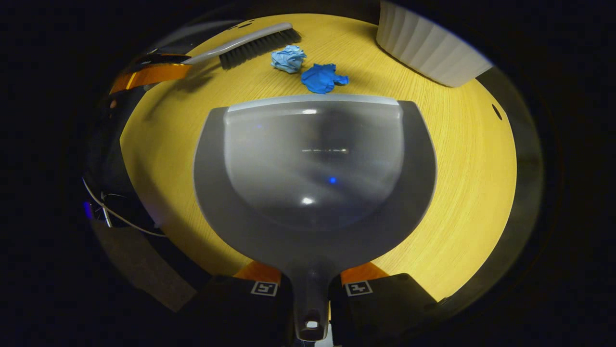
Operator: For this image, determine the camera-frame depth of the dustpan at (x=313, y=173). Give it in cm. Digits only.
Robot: 16.3
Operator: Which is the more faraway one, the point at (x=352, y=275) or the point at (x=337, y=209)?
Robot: point at (x=337, y=209)
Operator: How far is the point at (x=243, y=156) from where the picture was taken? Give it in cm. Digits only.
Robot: 16.3
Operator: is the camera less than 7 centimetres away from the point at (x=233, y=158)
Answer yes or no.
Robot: No
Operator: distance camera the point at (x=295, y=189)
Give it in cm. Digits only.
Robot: 16.2
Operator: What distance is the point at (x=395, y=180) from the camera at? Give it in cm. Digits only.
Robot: 15.4
